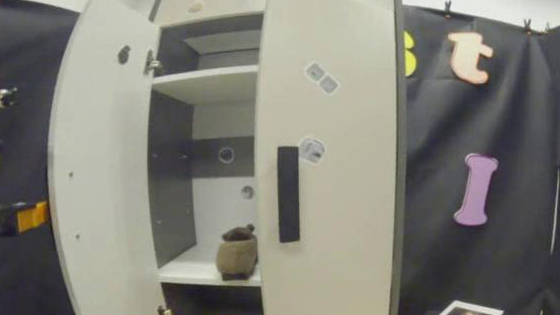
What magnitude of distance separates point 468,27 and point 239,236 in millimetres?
1277

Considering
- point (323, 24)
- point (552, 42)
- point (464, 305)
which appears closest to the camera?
point (323, 24)

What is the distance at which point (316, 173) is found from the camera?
1.583 feet

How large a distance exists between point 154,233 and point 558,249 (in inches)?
54.38

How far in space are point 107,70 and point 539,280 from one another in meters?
1.570

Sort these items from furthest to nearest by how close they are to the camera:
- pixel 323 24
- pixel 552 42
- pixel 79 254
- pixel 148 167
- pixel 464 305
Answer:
1. pixel 552 42
2. pixel 464 305
3. pixel 148 167
4. pixel 323 24
5. pixel 79 254

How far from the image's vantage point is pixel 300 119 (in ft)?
1.550

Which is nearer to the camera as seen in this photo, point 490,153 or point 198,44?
point 198,44

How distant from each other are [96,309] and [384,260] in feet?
1.675

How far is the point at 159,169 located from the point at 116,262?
0.889 feet

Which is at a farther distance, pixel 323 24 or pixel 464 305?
pixel 464 305

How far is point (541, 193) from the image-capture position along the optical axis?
940 millimetres

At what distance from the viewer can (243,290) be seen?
2.675ft

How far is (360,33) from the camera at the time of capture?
524 millimetres

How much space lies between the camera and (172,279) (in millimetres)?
593

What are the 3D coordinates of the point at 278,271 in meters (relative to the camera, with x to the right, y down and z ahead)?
(-0.006, 0.189, 0.450)

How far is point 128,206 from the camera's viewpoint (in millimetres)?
538

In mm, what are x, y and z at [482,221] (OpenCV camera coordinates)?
(740, 236, 990)

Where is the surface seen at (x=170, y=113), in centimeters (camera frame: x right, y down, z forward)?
(-26.8, -13.1, 74.9)

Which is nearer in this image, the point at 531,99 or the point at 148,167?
the point at 148,167

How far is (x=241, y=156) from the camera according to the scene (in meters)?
0.887

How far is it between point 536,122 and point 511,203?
39.6 cm

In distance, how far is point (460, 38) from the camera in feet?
3.598
